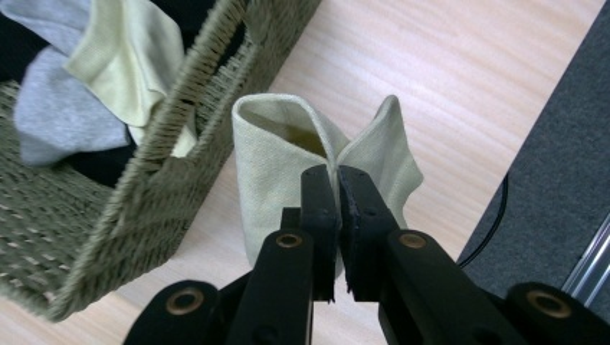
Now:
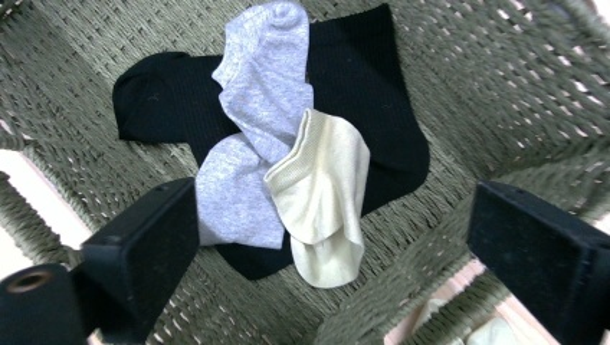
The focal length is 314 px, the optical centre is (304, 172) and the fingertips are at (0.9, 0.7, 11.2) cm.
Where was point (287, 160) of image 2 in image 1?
[83, 43]
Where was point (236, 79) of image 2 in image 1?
out of view
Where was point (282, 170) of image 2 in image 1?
[81, 54]
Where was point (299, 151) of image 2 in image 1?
[91, 31]
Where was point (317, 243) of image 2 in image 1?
[148, 122]
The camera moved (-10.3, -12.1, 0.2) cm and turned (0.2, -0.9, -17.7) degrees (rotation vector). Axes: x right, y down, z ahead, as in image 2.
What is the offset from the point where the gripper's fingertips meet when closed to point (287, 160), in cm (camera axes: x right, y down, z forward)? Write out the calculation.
Match in image 1: (83, 43)
Lens distortion: small
With the camera's turn undone = (83, 43) rotated by (-0.2, 0.9, 17.7) degrees = (139, -14)
Shift in y = -14 - 160 = -174 px
Pixels from centre = -14 - 172 = -186 px
Depth = (focal length * move down - pixels from centre * move ahead) / shift = (314 * (-12.1) - (-186) * 0.2) / (-174) = (-3799.4 - (-37.2)) / (-174) = -3762.2 / (-174) = 21.6 cm
Right of the camera = (x - centre x) * depth / focal length = (287 - 304) * 21.6 / 314 = -1.2 cm
Down from the camera = (y - centre y) * depth / focal length = (160 - 172) * 21.6 / 314 = -0.8 cm
From the fingertips = (right, down, depth) - fingertips = (-1.2, -0.8, 21.6) - (0.9, 0.7, 11.2) = (-2.1, -1.5, 10.4) cm
Between the fingers? no
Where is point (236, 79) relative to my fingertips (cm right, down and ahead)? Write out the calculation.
Match in image 1: out of view, so can't triangulate
Depth ~ 22.1 cm
Right of the camera = (x - centre x) * depth / focal length = (236 - 304) * 22.1 / 314 = -4.8 cm
Down from the camera = (y - centre y) * depth / focal length = (79 - 172) * 22.1 / 314 = -6.5 cm
From the fingertips = (right, down, depth) - fingertips = (-4.8, -6.5, 22.1) - (0.9, 0.7, 11.2) = (-5.7, -7.2, 10.9) cm
Between the fingers? no
